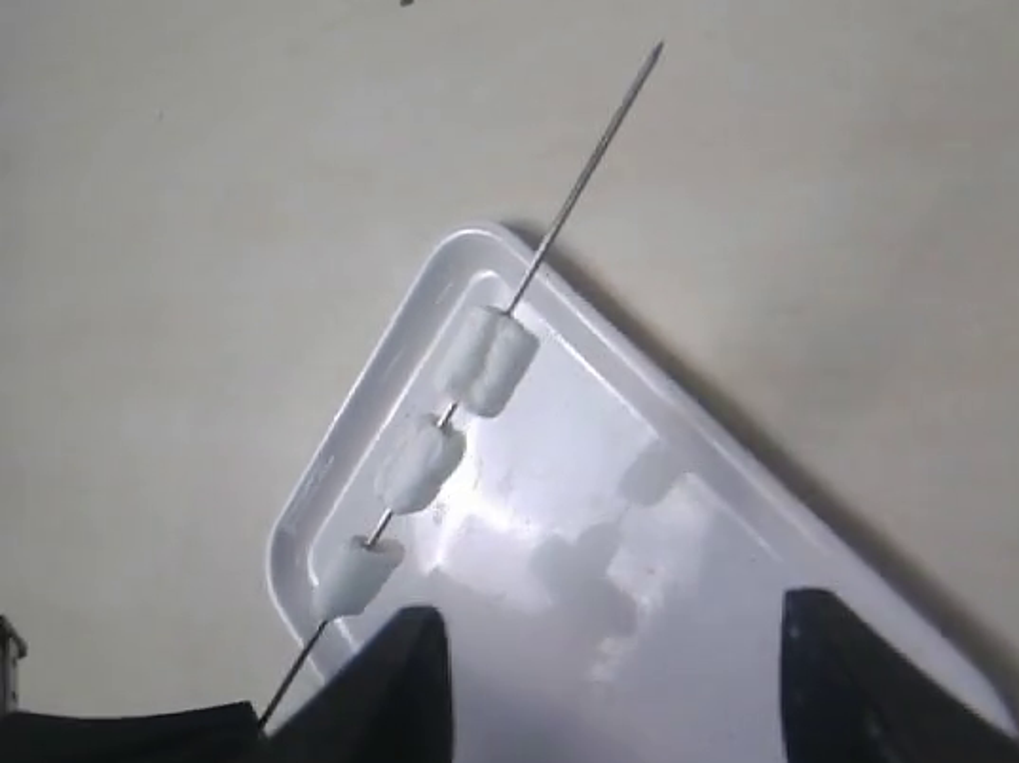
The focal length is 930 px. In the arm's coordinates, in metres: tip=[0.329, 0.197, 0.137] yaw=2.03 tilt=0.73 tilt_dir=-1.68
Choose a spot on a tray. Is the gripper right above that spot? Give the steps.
Tray: at (610, 551)
Spot straight below the gripper: (954, 559)
Gap right in the image ≈ -0.107 m
Gap up in the image ≈ -0.009 m
Image right, in the arm's axes = (cos(yaw), sin(yaw)) = (cos(2.03), sin(2.03)) = (-0.443, 0.896)
Image up, in the arm's axes = (-sin(yaw), cos(yaw)) = (-0.896, -0.443)
Move = gap right × image right + gap up × image up = -0.107 × (-0.443, 0.896) + (-0.009) × (-0.896, -0.443) = (0.055, -0.092) m
Goal = tip + move = (0.329, 0.197) + (0.055, -0.092) = (0.384, 0.105) m
Distance to move = √(0.055² + (-0.092)²) = 0.107 m
Lined up (within 0.02 m)? 0.107 ≥ 0.02, so no
